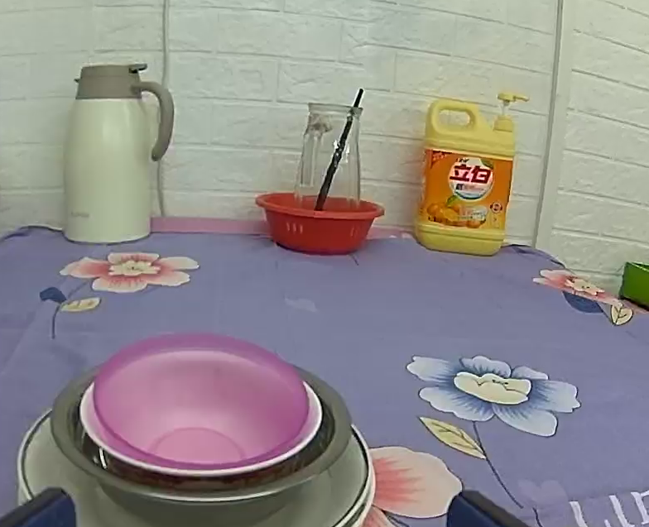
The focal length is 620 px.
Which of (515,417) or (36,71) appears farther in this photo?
(36,71)

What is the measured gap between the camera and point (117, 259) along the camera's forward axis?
0.745 m

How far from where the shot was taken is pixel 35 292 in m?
0.599

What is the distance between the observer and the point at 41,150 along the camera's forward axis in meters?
0.912

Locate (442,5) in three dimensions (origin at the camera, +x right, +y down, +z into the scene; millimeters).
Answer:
(202, -437, 965)

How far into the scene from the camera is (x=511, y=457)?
0.381m

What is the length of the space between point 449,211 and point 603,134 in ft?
1.301

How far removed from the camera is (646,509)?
0.321 metres

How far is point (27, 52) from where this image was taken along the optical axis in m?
0.867

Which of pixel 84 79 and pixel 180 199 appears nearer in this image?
pixel 84 79

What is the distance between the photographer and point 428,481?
348 millimetres

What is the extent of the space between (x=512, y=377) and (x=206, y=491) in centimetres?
34.4

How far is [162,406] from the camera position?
0.303 m

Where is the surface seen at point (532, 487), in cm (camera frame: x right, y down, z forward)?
(13.1, 13.4, 34.8)

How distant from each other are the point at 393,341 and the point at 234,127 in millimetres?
533

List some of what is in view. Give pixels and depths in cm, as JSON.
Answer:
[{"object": "white thermos jug", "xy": [108, 161], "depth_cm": 80.9}, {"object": "yellow detergent bottle", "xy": [466, 178], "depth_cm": 92.8}, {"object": "purple flowered cloth", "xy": [418, 311], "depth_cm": 65.0}, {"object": "red basket", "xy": [319, 219], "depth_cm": 82.6}, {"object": "pink bowl", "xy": [200, 407], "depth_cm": 30.7}, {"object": "steel bowl", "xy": [204, 495], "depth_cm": 22.8}]

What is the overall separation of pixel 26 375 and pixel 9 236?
507mm

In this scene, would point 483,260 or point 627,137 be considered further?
point 627,137
